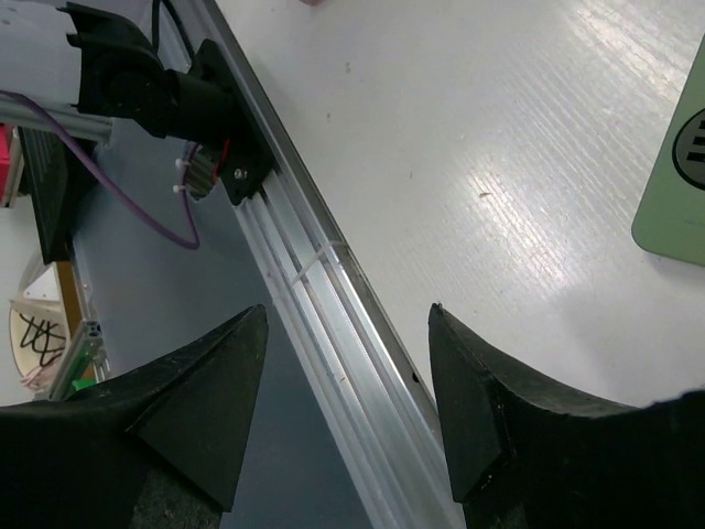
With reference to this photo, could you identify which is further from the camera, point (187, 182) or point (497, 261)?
point (187, 182)

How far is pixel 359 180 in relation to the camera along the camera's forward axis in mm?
339

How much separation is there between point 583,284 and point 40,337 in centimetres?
140.4

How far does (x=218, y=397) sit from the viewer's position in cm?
10.1

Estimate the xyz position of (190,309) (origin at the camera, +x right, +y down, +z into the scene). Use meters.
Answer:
(-0.203, 0.056, 0.511)

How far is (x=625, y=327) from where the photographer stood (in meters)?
0.217

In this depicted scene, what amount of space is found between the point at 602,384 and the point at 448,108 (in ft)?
0.622

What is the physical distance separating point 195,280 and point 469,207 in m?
0.352

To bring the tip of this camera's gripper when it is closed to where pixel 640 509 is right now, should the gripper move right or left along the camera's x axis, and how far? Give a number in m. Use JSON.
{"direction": "right", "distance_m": 0.031}

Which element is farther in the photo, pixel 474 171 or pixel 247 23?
pixel 247 23

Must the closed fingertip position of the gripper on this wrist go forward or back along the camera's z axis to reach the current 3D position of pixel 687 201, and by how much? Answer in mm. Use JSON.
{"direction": "forward", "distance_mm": 28}

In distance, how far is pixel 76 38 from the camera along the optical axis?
1.047 ft

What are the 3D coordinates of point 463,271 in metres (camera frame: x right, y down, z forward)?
(0.065, 0.006, 0.278)

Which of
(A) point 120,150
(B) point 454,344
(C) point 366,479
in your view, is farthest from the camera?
(A) point 120,150

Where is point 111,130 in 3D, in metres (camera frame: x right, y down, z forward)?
(-0.407, -0.214, 0.699)

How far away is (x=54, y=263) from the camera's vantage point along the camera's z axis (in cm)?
112.4

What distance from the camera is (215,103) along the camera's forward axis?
42.0 cm

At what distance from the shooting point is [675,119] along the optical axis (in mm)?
181

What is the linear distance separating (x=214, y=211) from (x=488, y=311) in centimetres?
33.1

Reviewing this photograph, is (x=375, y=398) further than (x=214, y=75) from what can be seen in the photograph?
No

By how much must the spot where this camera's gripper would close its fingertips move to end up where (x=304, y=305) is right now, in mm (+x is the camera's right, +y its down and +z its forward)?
(-44, 20, 227)

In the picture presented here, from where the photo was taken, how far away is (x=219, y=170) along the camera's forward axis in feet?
1.483

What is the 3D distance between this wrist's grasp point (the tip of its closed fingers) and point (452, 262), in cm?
15.0

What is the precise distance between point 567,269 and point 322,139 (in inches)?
8.85

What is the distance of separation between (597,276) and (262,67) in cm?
36.1

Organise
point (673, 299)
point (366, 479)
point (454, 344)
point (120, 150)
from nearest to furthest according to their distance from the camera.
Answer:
point (454, 344) → point (673, 299) → point (366, 479) → point (120, 150)

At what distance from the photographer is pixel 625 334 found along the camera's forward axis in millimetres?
217
